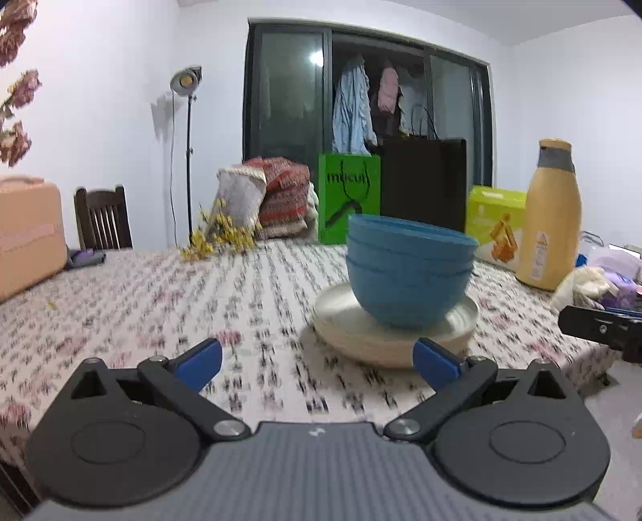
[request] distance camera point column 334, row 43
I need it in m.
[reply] 2.250 m
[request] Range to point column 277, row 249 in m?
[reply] 0.848 m
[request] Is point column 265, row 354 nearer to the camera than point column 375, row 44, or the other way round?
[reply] point column 265, row 354
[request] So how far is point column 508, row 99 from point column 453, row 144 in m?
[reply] 2.752 m
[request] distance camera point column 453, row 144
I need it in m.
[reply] 0.742 m
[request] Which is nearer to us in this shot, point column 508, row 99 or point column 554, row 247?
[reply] point column 554, row 247
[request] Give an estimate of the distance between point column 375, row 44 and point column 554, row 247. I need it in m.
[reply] 2.694 m
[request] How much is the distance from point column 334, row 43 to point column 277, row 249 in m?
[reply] 2.504 m
